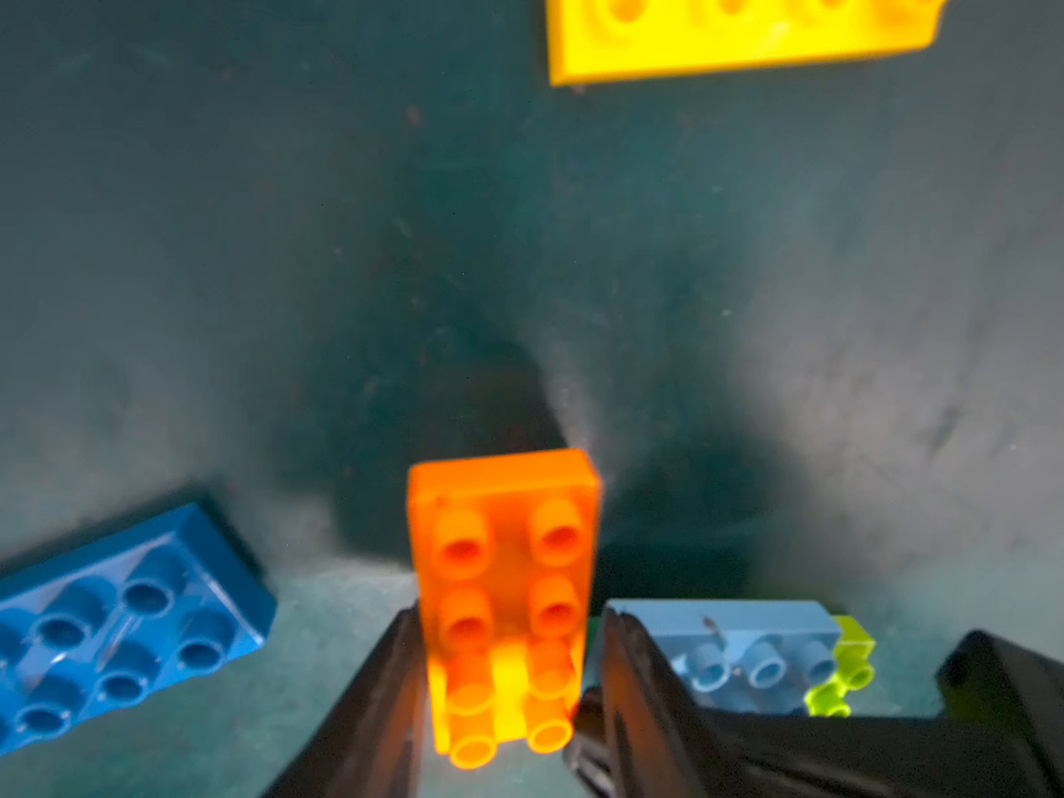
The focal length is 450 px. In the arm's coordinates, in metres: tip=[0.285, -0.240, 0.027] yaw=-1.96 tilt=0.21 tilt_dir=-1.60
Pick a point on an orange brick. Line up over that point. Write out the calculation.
Orange brick: at (502, 517)
Going straight down, the gripper lands at: (523, 643)
Gap right in the picture ≈ -0.005 m
Gap up in the picture ≈ 0.034 m
Picture right, in the arm's axes = (cos(yaw), sin(yaw)) = (cos(-1.96), sin(-1.96)) = (-0.379, -0.925)
Picture up, in the arm's axes = (-sin(yaw), cos(yaw)) = (0.925, -0.379)
Move = gap right * picture right + gap up * picture up = -0.005 * (-0.379, -0.925) + 0.034 * (0.925, -0.379) = (0.033, -0.008) m
Goal = tip + move = (0.285, -0.240) + (0.033, -0.008) = (0.318, -0.248) m
Distance to move = sqrt(0.033^2 + (-0.008)^2) = 0.034 m
Lined up to begin with (within 0.02 m)? 0.034 >= 0.02, so no
